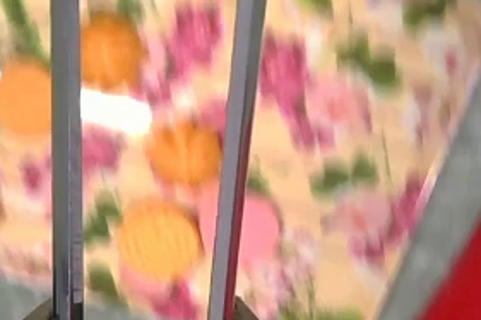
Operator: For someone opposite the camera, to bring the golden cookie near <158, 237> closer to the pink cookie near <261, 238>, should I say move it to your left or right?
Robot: left
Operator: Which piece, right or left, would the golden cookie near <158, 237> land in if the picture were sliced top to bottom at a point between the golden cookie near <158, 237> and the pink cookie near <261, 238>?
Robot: left
